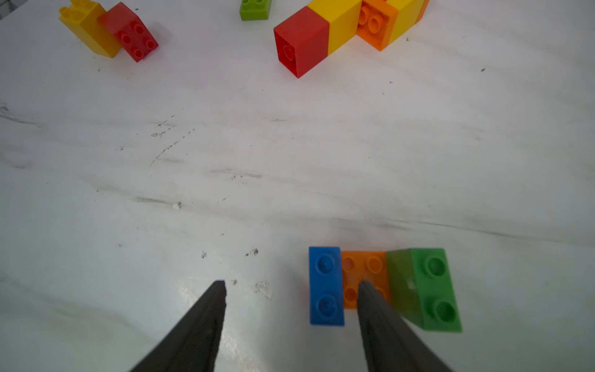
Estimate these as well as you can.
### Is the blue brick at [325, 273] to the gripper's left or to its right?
right

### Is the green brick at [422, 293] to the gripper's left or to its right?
right

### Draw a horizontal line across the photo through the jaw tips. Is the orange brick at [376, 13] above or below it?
above

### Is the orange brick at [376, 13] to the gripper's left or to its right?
right

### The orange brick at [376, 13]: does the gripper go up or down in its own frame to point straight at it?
up

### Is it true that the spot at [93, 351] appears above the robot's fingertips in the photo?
no

